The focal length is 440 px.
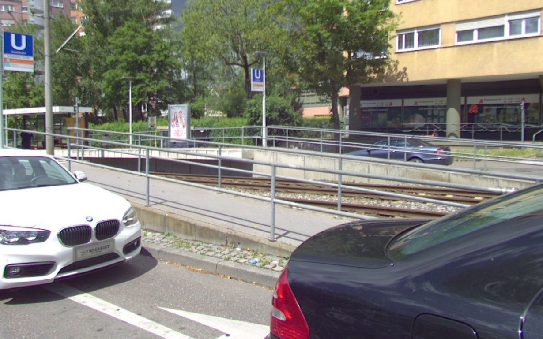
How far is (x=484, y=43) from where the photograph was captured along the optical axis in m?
23.9

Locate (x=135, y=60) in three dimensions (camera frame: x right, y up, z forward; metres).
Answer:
(-15.29, 11.83, 47.31)

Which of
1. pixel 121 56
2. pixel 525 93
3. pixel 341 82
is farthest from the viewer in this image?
pixel 121 56

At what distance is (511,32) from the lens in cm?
2339

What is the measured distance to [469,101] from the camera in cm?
2808

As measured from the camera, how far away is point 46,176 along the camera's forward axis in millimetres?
5573

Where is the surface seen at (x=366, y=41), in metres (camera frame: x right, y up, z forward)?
(4.70, 6.28, 22.42)

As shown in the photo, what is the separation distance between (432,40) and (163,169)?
1682cm

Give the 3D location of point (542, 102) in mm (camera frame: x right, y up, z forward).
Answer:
(14885, 3661, 26190)

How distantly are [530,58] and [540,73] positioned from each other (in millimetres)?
1332

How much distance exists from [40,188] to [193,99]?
2317 inches

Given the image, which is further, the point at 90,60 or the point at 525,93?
the point at 90,60

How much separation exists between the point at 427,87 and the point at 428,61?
13.5 feet

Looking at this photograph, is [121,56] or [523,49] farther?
[121,56]

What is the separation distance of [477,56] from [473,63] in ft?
1.18

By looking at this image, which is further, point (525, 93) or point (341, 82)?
point (525, 93)

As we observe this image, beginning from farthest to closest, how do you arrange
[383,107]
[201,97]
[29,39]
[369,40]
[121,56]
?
[201,97] → [121,56] → [383,107] → [369,40] → [29,39]

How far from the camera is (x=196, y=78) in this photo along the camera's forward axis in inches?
2531

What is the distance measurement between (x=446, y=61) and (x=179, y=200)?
862 inches

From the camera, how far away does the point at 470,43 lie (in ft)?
79.7

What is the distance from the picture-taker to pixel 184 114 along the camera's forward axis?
2154 centimetres

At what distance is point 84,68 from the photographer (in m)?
50.2

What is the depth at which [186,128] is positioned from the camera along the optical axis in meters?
21.5
